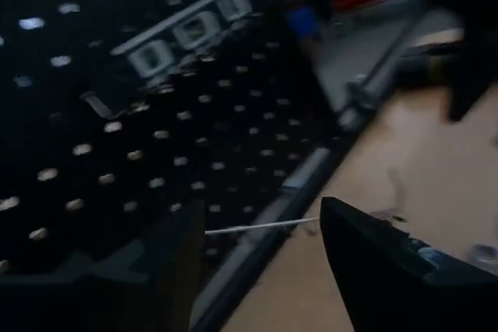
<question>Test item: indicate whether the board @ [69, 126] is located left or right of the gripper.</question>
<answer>Left</answer>
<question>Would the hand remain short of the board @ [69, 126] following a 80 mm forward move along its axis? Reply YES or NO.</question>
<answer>YES</answer>
